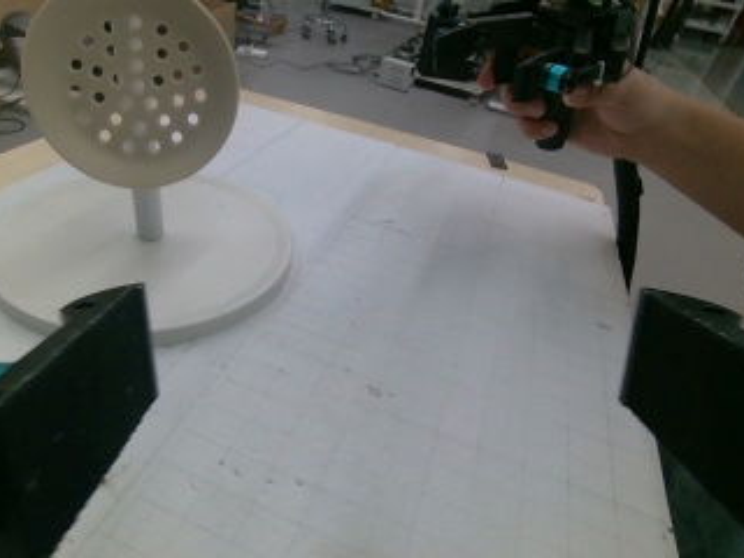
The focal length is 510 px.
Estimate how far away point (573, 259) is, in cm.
45.6
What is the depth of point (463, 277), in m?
0.404
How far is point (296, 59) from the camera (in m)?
3.116
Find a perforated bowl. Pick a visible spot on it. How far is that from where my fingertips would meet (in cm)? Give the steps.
Where the fingertips would meet: pixel (380, 312), depth ≈ 11.4 cm
Perforated bowl: pixel (129, 73), depth ≈ 28.3 cm
Forward = object depth − fingertip depth = 28.3 − 11.4 = 16.9 cm
Right of the fingertips ≈ -12.7 cm
Down from the fingertips ≈ -12.4 cm
Total distance = √(forward² + right² + down²) = √(16.9² + (-12.7)² + (-12.4)²) = 24.5 cm
